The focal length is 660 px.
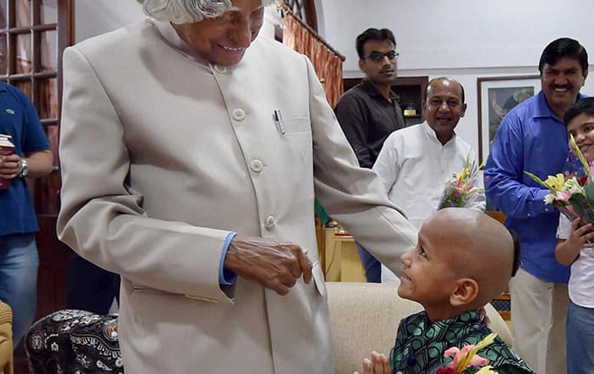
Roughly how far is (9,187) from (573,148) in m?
2.34

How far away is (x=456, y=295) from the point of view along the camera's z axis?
124 centimetres

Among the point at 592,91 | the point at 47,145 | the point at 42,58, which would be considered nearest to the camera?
the point at 47,145

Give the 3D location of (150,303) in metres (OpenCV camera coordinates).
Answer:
(-0.26, 0.20, 1.15)

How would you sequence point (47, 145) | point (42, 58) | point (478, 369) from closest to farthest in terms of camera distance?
point (478, 369) → point (47, 145) → point (42, 58)

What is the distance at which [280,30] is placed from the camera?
465 centimetres

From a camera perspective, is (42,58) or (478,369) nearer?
(478,369)

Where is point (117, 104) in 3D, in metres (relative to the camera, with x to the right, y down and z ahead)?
(-0.31, -0.14, 1.14)

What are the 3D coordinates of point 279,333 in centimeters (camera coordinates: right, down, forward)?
(-3, 26, 119)

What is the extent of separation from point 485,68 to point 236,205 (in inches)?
305

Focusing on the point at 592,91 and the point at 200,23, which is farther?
the point at 592,91

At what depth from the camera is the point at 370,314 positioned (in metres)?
2.49

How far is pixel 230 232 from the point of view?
1.09 meters

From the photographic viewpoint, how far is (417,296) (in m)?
1.26

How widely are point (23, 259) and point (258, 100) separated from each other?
2.15m

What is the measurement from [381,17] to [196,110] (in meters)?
7.74

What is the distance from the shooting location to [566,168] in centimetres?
283

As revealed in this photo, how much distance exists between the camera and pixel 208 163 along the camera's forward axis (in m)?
1.15

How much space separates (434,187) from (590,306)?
1063 millimetres

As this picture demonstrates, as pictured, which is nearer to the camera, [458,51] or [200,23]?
[200,23]

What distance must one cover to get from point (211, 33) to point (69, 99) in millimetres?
273

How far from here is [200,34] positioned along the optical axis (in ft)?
3.88

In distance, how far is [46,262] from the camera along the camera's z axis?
3.76 metres
